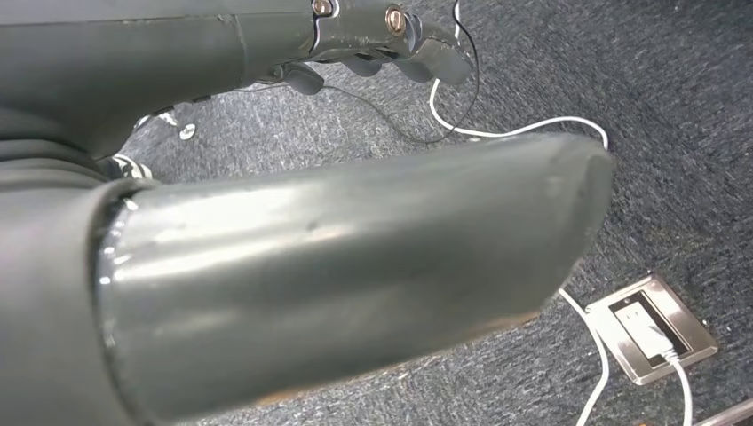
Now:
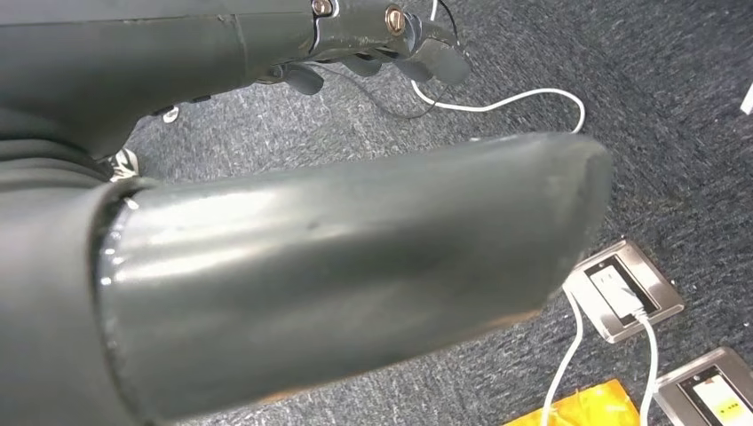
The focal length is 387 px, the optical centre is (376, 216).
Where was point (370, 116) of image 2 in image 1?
[387, 139]
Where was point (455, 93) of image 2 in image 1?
[474, 119]
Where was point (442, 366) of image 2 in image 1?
[458, 401]
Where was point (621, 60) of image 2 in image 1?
[645, 90]
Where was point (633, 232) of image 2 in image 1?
[660, 268]
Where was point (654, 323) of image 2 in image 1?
[686, 365]
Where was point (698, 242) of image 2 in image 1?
[731, 281]
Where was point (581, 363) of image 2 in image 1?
[606, 405]
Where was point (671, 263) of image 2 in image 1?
[702, 301]
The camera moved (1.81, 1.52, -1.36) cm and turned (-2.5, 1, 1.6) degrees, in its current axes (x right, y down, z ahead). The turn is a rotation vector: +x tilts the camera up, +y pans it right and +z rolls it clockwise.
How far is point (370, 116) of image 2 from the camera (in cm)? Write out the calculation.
Same point in image 1: (387, 139)
Lens distortion: small
Without the rotation = (387, 139) rotated by (2.5, -1, -1.6) degrees = (378, 121)
Disparity in x = 378 - 370 = 8 px, too small to triangulate
Depth ≈ 89.2 cm
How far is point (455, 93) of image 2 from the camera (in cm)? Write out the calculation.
Same point in image 1: (474, 119)
Lens distortion: small
Without the rotation = (474, 119) rotated by (2.5, -1, -1.6) degrees = (465, 99)
Disparity in x = 465 - 455 = 10 px
Pixels from centre = 465 - 376 = 89 px
Depth = (focal length * move right - pixels from centre * move ahead) / disparity = (387 * 1.81 - 89 * (-1.36)) / 10 = (700.47 - (-121.04)) / 10 = 821.51 / 10 = 82.2 cm
